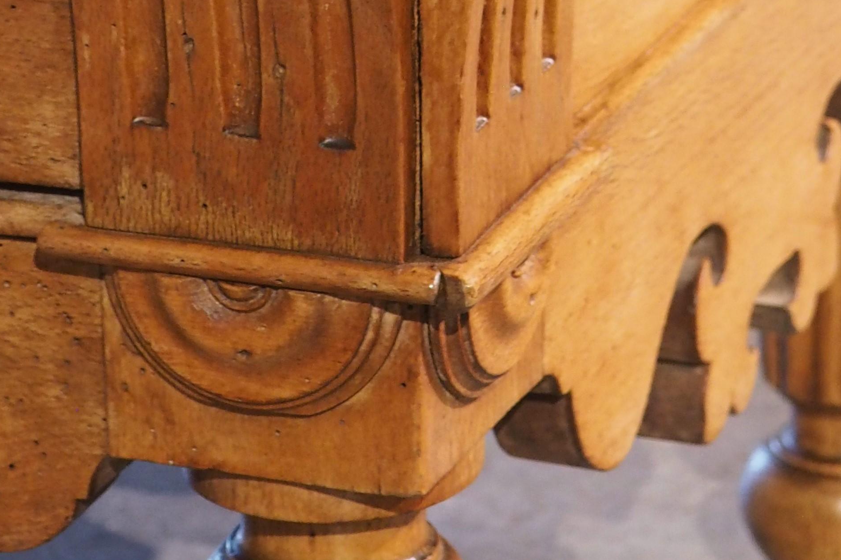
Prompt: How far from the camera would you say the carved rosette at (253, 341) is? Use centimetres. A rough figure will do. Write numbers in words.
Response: One hundred twenty centimetres

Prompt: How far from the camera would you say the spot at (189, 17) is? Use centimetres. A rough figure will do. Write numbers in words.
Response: One hundred eighteen centimetres

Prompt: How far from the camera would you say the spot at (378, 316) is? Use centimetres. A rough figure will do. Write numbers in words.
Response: One hundred eighteen centimetres

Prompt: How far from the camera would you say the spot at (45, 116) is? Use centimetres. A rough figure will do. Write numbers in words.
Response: One hundred twenty-one centimetres

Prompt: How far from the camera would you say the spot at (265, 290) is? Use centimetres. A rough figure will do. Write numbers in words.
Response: One hundred nineteen centimetres

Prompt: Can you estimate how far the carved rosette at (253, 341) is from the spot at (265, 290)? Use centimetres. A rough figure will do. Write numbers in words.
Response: Two centimetres

